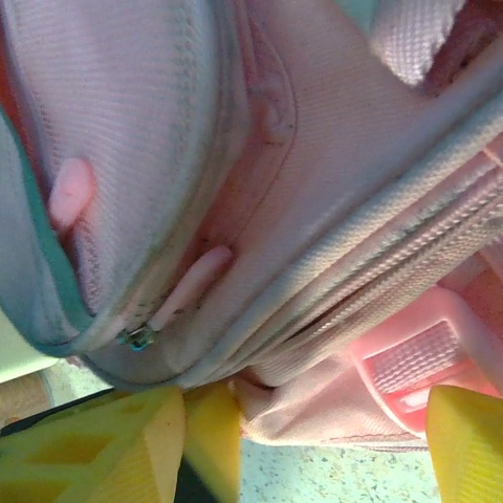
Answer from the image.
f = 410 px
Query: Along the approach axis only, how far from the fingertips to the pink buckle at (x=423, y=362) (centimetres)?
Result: 1 cm
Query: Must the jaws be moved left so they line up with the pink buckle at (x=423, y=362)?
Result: No
